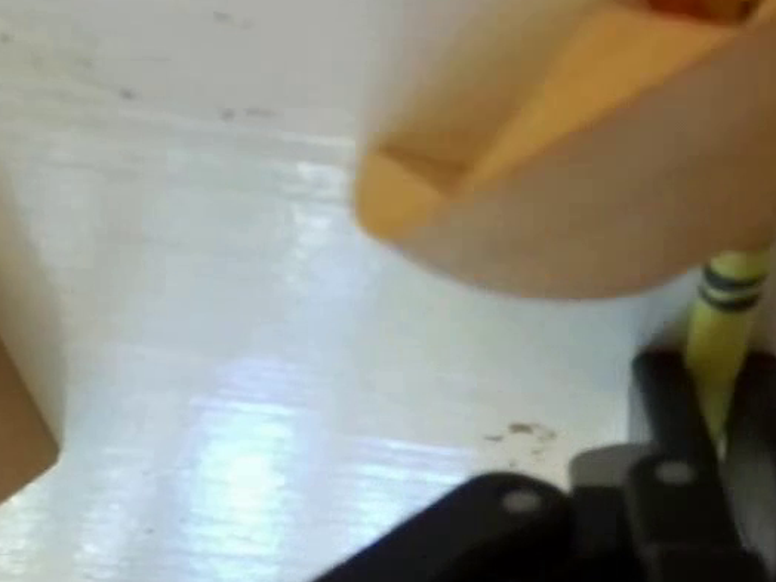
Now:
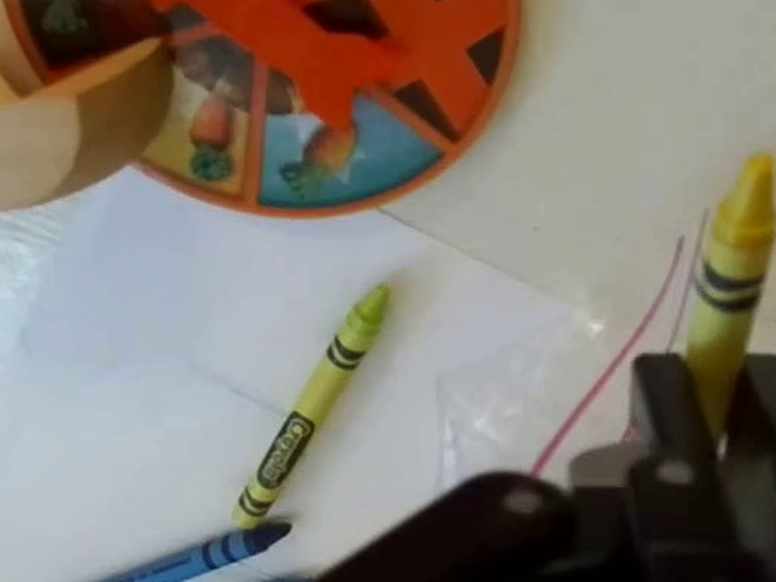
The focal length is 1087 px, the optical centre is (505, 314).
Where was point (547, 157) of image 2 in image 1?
out of view
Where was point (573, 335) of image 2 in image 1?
out of view
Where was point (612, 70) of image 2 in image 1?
out of view
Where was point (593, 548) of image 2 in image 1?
on the gripper
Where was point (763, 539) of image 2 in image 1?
on the gripper
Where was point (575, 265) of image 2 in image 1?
out of view
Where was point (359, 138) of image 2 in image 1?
out of view
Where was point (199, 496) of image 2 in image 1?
out of view
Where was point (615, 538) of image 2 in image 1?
on the gripper
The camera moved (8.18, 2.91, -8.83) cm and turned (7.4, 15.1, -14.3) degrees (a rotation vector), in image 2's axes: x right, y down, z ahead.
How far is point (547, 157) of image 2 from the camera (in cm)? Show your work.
Same point in image 1: out of view, so can't triangulate
Depth ≈ 23.0 cm
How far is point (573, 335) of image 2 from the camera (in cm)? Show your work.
Same point in image 1: out of view, so can't triangulate
Depth ≈ 26.2 cm
